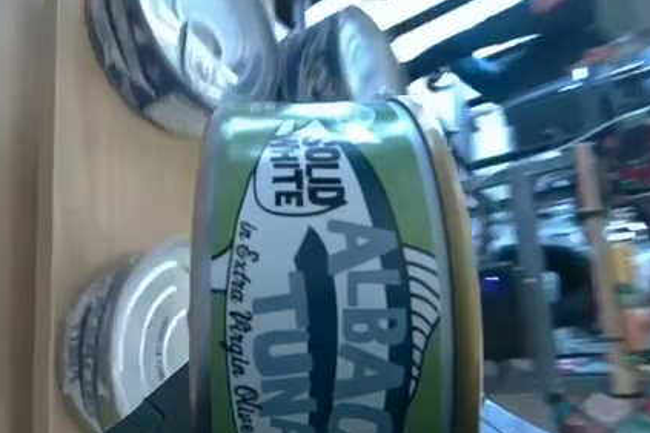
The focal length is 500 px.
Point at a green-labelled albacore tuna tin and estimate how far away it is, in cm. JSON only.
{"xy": [337, 332], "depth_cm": 6.6}
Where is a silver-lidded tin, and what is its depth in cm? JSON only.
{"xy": [183, 48], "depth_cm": 18.8}
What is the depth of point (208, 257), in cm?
6.8
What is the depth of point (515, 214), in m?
2.888
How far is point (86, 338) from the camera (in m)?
0.153
